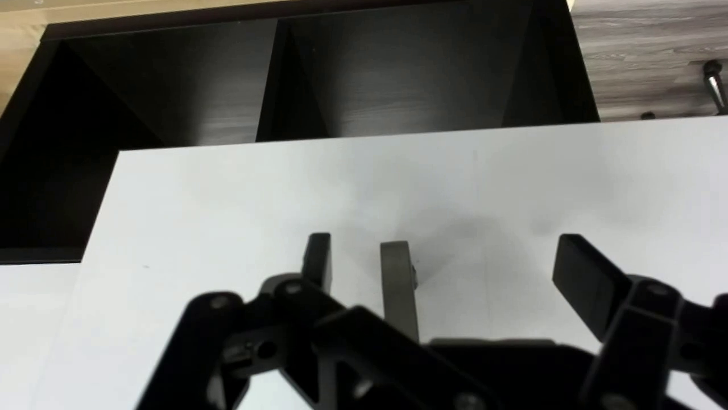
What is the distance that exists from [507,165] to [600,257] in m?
0.090

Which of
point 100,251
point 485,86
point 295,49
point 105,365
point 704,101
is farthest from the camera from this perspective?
point 704,101

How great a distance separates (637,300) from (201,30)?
0.654 meters

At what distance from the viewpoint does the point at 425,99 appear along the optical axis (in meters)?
0.734

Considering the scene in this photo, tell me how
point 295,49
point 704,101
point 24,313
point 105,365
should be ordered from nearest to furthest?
point 105,365, point 24,313, point 295,49, point 704,101

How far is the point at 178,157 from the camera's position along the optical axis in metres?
0.246

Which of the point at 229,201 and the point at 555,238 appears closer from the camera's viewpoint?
the point at 555,238

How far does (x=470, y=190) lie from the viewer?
0.216 m

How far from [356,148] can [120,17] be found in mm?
593

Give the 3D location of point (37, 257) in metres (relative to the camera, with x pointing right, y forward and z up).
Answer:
(-0.358, 0.454, -0.056)

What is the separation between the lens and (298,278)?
119mm

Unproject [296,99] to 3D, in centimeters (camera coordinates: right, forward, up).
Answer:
(-10.5, 62.2, 15.9)

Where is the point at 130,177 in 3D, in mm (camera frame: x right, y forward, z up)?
(-138, 243, 17)

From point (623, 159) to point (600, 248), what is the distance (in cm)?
5.1

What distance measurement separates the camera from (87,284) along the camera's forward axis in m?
0.218

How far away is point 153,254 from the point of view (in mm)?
221

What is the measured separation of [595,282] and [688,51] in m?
2.269

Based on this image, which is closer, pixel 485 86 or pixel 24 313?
pixel 24 313

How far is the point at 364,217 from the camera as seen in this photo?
216 mm

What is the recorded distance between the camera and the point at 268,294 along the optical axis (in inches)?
4.66

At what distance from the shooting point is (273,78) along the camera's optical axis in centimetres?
54.3

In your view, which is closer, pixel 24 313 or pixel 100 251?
pixel 100 251

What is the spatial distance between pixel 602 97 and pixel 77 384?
7.859ft
